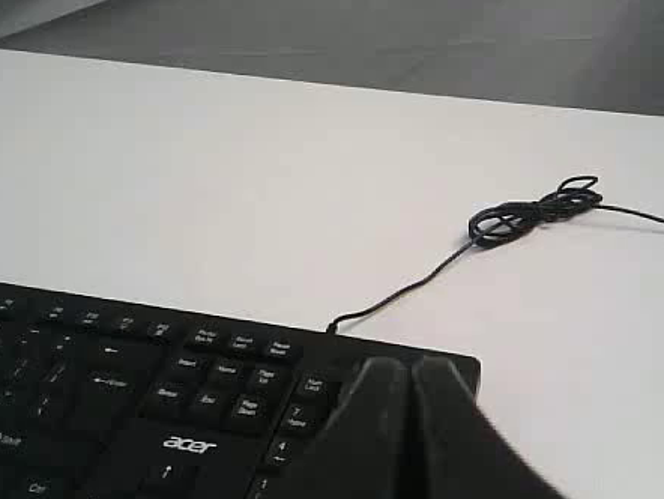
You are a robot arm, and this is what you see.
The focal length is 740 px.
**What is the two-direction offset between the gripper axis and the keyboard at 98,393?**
13.2 centimetres to the left; 10.4 centimetres down

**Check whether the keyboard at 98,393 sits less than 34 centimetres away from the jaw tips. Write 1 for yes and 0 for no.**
1

